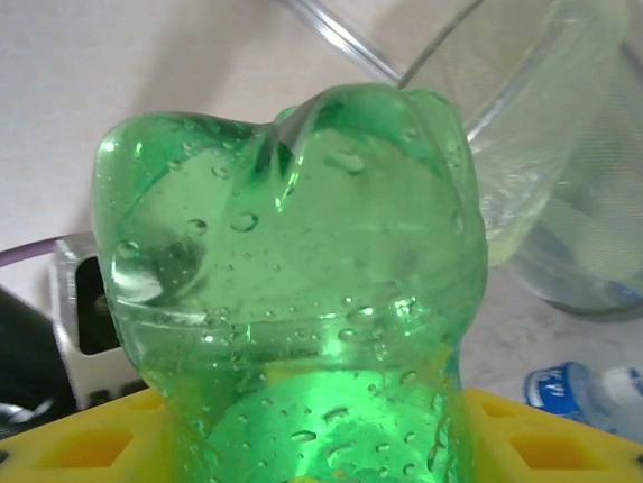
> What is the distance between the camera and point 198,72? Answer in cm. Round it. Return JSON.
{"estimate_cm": 75}
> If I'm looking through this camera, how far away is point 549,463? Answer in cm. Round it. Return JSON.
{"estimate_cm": 7}
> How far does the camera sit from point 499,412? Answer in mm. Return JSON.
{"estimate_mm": 79}
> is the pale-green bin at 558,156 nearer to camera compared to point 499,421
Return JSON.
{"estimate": false}
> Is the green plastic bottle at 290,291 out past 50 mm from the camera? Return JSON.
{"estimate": true}
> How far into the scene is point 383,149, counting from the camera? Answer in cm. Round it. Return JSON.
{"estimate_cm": 7}
